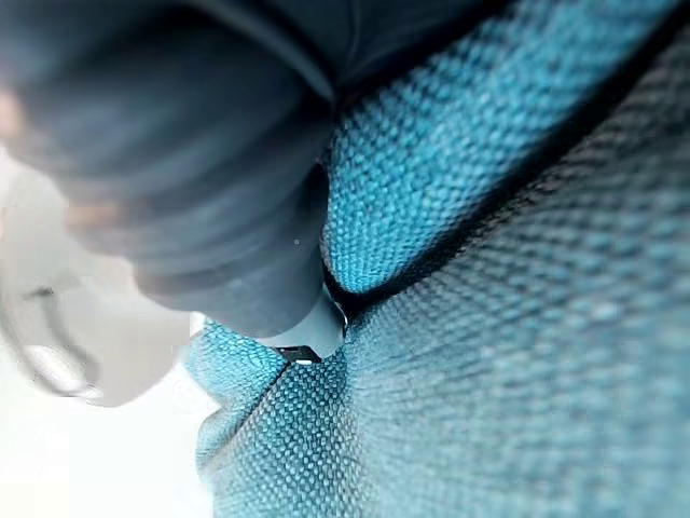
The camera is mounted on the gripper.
far object the surface at (433, 325) vs the surface at (652, 316):
surface at (433, 325)
the surface at (387, 408) z-depth (metres):
0.082
camera range to the surface at (206, 96) (metres):
0.043
the surface at (418, 476) z-depth (metres):
0.071
Distance (the surface at (652, 316), the surface at (254, 237)) (metres):
0.061
the surface at (254, 237) distance to camera (metres):
0.061
